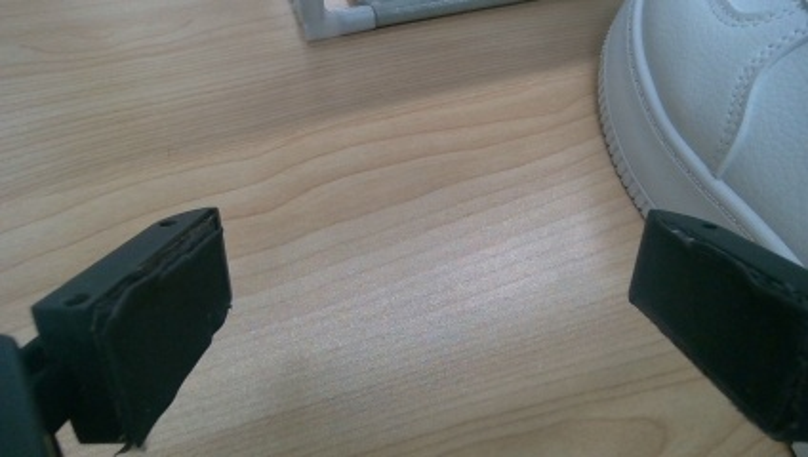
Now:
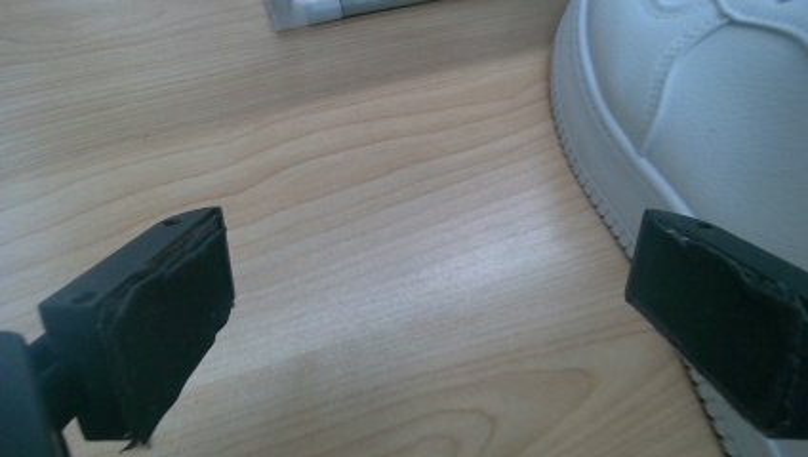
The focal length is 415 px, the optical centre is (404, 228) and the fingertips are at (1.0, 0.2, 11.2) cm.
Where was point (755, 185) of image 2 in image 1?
out of view
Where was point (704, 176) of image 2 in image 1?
[801, 201]
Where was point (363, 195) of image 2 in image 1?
[401, 215]
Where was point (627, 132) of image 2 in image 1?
[699, 151]
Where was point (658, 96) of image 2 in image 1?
[739, 111]
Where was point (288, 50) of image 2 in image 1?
[319, 61]
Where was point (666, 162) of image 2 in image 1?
[749, 186]
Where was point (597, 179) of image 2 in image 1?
[657, 200]
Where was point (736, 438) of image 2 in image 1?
out of view
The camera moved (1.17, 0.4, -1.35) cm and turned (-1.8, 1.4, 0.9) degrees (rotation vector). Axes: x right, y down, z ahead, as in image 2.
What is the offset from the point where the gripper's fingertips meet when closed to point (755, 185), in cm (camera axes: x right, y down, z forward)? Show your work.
Same point in image 1: out of view, so can't triangulate
Depth by eye: about 11.6 cm
Right of the camera = (x - centre x) * depth / focal length = (755 - 404) * 11.6 / 415 = 9.8 cm
Down from the camera = (y - centre y) * depth / focal length = (185 - 228) * 11.6 / 415 = -1.2 cm
From the fingertips = (right, down, depth) - fingertips = (9.8, -1.2, 11.6) - (1.0, 0.2, 11.2) = (8.8, -1.4, 0.4) cm
Between the fingers? no
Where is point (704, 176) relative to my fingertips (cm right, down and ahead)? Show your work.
Same point in image 1: (801, 201)
Lens distortion: small
Corrected for the turn = (801, 201) rotated by (1.8, -1.4, -0.9) degrees = (783, 183)
Shift in x = 783 - 704 = 79 px
Pixels from centre = 783 - 404 = 379 px
Depth = (focal length * move right - pixels from centre * move ahead) / shift = (415 * 1.17 - 379 * (-1.35)) / 79 = (485.55 - (-511.65)) / 79 = 997.2 / 79 = 12.6 cm
Right of the camera = (x - centre x) * depth / focal length = (704 - 404) * 12.6 / 415 = 9.1 cm
Down from the camera = (y - centre y) * depth / focal length = (176 - 228) * 12.6 / 415 = -1.6 cm
From the fingertips = (right, down, depth) - fingertips = (9.1, -1.6, 12.6) - (1.0, 0.2, 11.2) = (8.1, -1.8, 1.4) cm
Between the fingers? no
